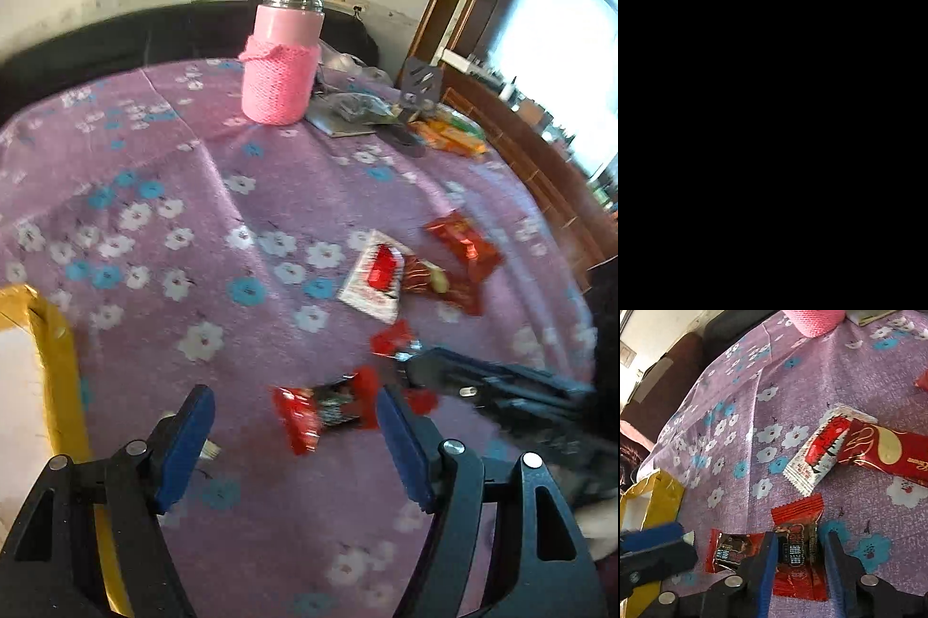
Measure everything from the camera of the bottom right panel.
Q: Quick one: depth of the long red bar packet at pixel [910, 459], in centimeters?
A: ~10.5cm
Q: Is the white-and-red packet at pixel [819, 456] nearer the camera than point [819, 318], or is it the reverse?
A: the white-and-red packet at pixel [819, 456]
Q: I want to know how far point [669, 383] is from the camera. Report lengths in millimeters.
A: ~1379mm
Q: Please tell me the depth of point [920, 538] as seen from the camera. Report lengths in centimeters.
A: ~9.0cm
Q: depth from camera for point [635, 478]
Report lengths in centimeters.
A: ~168.8cm
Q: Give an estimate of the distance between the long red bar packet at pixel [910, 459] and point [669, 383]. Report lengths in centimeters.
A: ~160.6cm
